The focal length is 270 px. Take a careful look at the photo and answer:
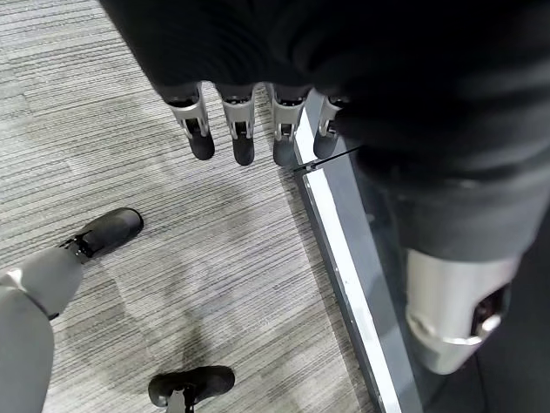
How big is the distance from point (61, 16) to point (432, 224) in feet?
2.312

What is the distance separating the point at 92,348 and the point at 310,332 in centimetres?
47.3

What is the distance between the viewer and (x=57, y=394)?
504 millimetres

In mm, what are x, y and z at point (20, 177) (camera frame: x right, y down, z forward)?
(-443, -50, 490)

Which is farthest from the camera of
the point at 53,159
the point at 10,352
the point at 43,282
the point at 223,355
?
the point at 223,355

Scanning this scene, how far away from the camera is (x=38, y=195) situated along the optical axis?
49.9 centimetres

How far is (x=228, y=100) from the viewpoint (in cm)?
14.5

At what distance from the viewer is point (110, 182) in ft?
1.753

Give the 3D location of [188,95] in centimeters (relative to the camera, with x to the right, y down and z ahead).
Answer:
(-3.8, -4.8, 12.3)

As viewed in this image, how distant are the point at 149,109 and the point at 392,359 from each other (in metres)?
0.737

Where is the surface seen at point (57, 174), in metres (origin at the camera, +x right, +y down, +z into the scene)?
(-0.392, -0.056, 0.508)

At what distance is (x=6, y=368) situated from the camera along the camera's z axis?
8.00 inches

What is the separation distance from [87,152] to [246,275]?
0.396 meters

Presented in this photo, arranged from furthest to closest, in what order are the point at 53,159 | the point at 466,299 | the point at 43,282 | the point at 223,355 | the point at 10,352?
the point at 223,355 → the point at 53,159 → the point at 43,282 → the point at 10,352 → the point at 466,299

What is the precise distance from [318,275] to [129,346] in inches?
17.48

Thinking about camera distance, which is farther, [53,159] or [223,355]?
[223,355]

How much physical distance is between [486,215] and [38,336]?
35.8 cm

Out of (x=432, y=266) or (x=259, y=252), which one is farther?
(x=259, y=252)

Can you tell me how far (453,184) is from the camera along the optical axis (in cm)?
5.0

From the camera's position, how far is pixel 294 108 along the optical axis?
0.144 m

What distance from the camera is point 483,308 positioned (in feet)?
0.198

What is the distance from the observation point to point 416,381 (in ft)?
2.002
